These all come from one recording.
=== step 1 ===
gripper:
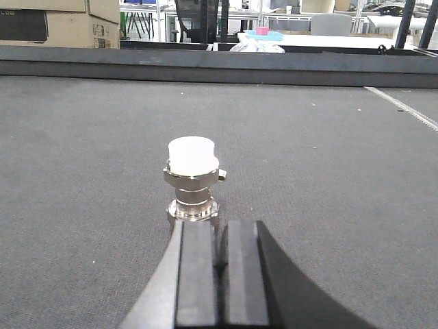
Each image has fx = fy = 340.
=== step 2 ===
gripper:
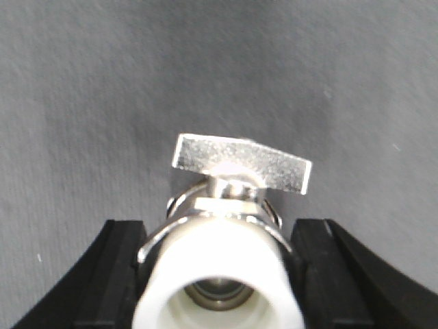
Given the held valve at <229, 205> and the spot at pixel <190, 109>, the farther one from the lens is the spot at pixel <190, 109>.
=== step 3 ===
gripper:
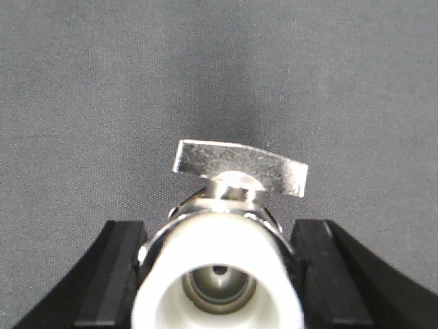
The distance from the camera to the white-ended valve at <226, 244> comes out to 9.3 cm.
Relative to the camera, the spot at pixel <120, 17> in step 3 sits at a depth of 36.2 cm.
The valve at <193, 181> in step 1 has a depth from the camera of 28.6 cm.
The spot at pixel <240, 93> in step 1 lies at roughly 82.0 cm from the camera.
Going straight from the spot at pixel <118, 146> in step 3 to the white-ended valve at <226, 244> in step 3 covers 26.5 cm.
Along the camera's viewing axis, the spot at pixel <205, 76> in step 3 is 35.2 cm out.
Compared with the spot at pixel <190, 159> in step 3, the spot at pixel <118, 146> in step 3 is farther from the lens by 21.6 cm.
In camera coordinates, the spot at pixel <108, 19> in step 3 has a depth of 36.1 cm.
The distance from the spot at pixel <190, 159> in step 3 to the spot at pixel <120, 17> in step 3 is 29.8 cm.
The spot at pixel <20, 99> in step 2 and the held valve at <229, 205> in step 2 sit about 13.7 cm from each other.
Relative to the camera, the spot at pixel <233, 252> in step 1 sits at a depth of 9.3 cm.
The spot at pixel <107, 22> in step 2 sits 17.5 cm from the camera.
